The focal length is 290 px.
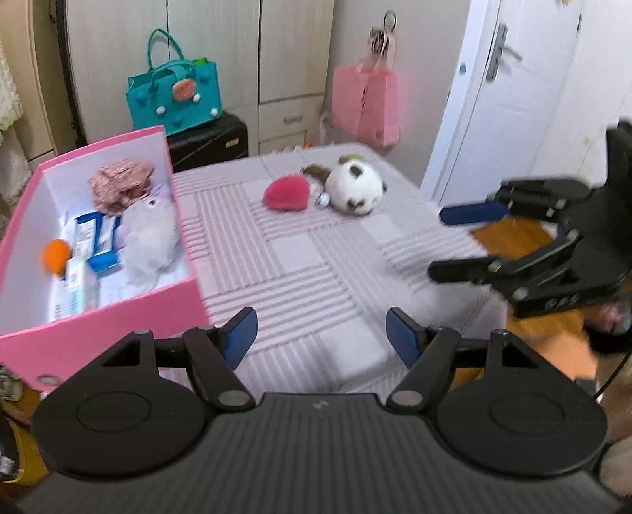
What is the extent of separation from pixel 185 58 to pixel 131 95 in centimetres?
28.8

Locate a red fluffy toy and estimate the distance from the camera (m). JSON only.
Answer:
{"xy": [286, 194], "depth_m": 0.383}

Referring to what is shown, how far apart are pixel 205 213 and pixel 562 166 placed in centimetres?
175.3

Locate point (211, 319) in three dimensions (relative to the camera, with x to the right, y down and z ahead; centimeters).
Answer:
(-10.5, 7.4, 27.2)

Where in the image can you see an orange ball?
[57, 255]

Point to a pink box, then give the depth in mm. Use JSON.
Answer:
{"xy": [119, 312], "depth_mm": 153}

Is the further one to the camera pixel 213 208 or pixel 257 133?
pixel 257 133

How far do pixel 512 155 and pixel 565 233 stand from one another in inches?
52.20

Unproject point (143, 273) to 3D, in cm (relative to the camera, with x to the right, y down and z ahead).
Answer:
(-18.7, 3.1, 27.4)

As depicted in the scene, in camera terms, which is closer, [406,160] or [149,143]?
[149,143]

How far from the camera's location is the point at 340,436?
48 millimetres

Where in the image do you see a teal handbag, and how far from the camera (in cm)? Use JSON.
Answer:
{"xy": [174, 97], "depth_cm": 71.9}

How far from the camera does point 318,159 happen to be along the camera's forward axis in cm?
51.9

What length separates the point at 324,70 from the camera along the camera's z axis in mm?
1178

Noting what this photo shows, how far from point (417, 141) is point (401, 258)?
2.389 feet

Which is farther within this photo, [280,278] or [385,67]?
[385,67]

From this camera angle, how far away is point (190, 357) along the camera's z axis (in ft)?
0.26

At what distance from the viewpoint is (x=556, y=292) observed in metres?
0.12

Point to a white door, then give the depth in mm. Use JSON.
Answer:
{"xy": [510, 87], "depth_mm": 827}

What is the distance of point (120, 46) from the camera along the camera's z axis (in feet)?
2.04

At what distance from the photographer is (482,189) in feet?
3.97

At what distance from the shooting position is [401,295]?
318mm

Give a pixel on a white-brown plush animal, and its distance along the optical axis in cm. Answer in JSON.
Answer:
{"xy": [354, 186], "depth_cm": 36.9}
